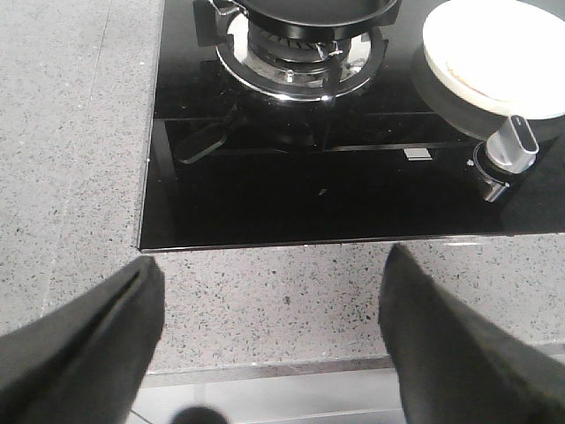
**What depth would a depth sensor at the camera report for the point at (508, 105) (centimeters)? Roughly is fine.**
Approx. 41 cm.

**Find the distance between the point at (478, 81) and the camera. Give it in centimeters. Roughly is fine.**
Approx. 44 cm.

**Range to the point at (431, 121) (centimeters)? Roughly is fine.**
Approx. 42 cm.

**Please tell me whether the point at (277, 321) or the point at (513, 179) is farther from the camera.**
The point at (513, 179).

**distance from camera to the point at (433, 247) (centimeters)? Roughly is fine.**
Approx. 35 cm.

**how far away is the point at (276, 146) from the point at (513, 179)
Give it in centimeters. Roughly is fine.**
Approx. 21 cm.

**Along the viewing direction, how far away is the point at (276, 146) (centimeters)? Roughly is fine.**
Approx. 39 cm.

**distance the point at (277, 321) and the point at (433, 247)
Give it in centimeters. Roughly is fine.**
Approx. 14 cm.

